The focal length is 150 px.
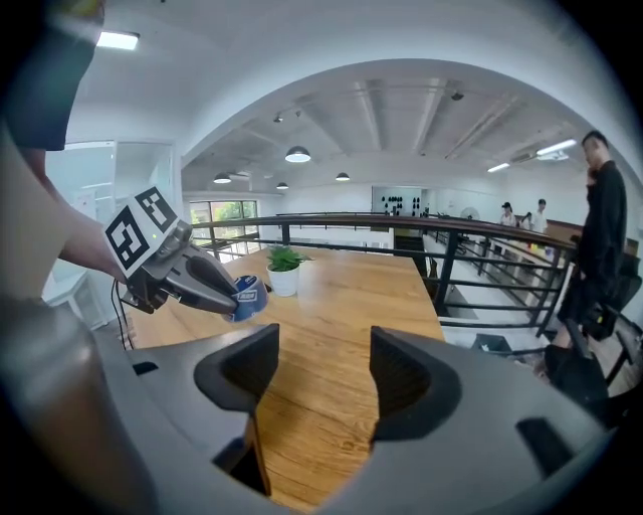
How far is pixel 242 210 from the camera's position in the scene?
5854 millimetres

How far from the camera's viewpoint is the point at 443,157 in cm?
400.2

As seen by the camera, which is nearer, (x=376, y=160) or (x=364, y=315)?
(x=364, y=315)

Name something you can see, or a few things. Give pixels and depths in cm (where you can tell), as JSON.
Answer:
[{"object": "tape", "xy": [247, 296], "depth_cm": 20.8}, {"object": "black railing", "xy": [483, 250]}]

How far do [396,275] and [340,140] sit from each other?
206.81 inches

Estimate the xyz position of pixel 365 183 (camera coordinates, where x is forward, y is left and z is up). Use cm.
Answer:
(536.3, -158.2, 270.2)

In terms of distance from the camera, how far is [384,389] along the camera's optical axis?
6.4 cm

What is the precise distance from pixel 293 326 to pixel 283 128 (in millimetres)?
4748

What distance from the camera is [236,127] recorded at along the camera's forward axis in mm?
1336

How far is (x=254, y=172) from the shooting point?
16.995ft

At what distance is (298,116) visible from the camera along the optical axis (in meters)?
2.595

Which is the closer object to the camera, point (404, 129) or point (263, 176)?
point (404, 129)

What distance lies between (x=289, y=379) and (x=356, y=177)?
6200mm

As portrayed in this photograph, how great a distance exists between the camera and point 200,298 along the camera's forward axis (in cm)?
15.0

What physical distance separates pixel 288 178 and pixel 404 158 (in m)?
4.663

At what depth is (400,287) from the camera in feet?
1.710

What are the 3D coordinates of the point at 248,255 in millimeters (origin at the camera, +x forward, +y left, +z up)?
(914, 479, -9)

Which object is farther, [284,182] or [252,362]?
[284,182]
